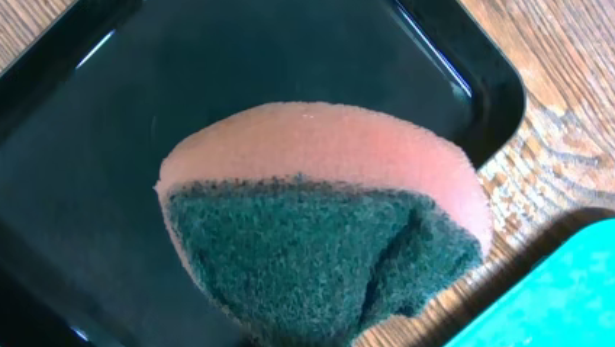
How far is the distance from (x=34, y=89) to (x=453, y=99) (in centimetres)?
22.2

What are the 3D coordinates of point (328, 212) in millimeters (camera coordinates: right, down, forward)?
(3, 6, 67)

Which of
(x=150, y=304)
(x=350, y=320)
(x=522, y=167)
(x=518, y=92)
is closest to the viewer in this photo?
(x=350, y=320)

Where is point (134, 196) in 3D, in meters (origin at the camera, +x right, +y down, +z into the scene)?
(-0.094, 0.013, 0.254)

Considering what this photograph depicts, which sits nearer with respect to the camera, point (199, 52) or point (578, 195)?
point (199, 52)

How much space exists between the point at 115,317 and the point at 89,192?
0.071 meters

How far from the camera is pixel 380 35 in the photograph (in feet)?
0.860

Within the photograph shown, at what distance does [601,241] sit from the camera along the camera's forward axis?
29.2 centimetres

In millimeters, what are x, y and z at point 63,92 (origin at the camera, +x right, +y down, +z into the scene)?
(-127, -42, 243)

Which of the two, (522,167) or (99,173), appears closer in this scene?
(99,173)

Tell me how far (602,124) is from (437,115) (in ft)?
0.359

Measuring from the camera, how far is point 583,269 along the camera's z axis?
0.965ft

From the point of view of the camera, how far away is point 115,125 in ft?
0.816

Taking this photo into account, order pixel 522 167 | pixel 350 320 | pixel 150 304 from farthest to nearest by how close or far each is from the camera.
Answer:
pixel 522 167 > pixel 150 304 > pixel 350 320

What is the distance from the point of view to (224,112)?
0.256 m

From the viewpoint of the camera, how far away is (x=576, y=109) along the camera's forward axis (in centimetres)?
28.7

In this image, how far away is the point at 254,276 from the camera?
0.223 ft

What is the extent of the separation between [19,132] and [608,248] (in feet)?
1.139

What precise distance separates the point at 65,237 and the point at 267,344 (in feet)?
0.722

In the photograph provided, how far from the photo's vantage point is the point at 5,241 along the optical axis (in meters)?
0.246

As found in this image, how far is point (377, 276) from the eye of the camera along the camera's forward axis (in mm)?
73

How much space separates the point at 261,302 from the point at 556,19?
283 mm

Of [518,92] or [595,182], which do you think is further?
[595,182]
